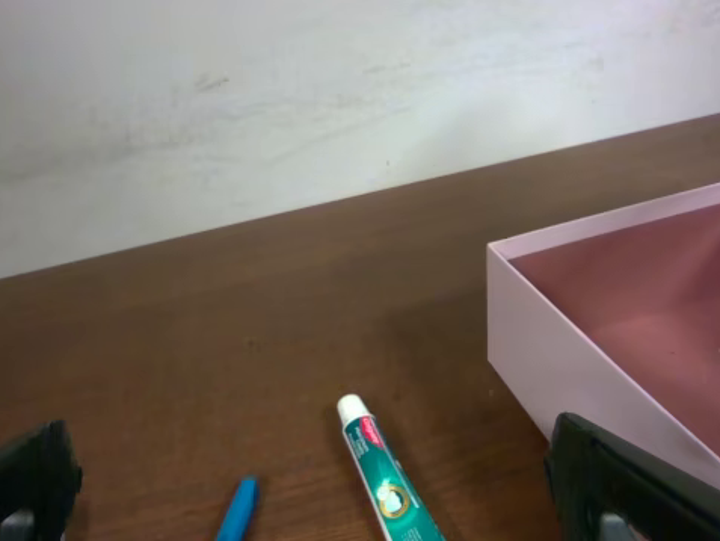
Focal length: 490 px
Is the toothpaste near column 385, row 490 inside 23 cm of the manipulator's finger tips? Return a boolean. True
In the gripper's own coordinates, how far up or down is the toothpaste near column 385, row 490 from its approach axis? 13.6 cm down
